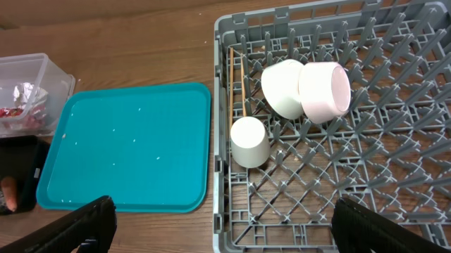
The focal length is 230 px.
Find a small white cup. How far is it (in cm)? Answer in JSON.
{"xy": [249, 143], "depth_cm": 36.3}
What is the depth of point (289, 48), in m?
0.53
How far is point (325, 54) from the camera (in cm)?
50.6
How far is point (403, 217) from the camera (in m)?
0.38
